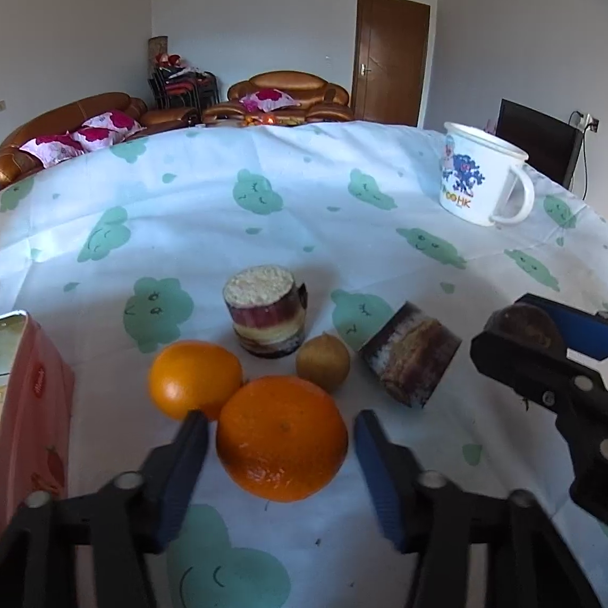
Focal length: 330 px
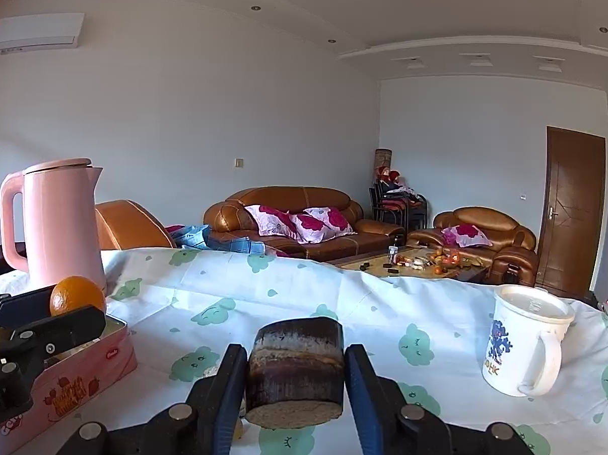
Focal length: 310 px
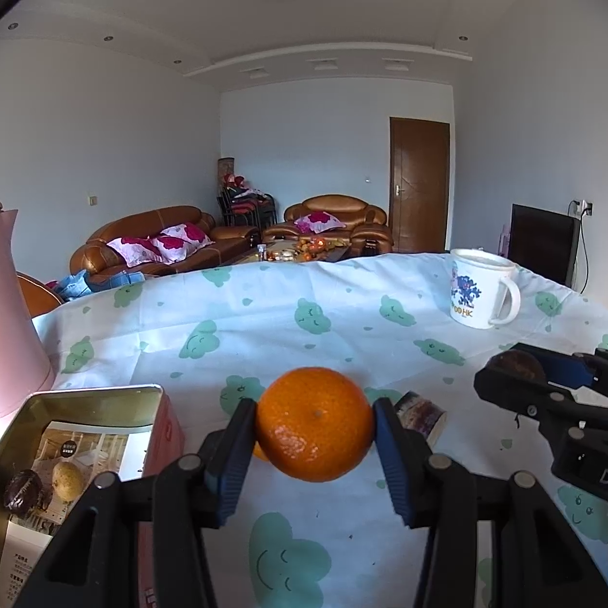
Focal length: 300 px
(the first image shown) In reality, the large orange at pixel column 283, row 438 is 45 mm wide.
